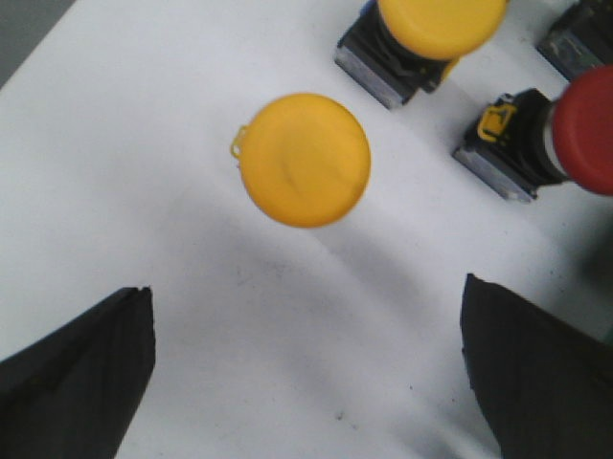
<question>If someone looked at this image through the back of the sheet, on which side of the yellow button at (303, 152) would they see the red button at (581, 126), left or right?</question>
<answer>left</answer>
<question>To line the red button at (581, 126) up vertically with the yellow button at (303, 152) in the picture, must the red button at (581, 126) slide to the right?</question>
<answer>no</answer>
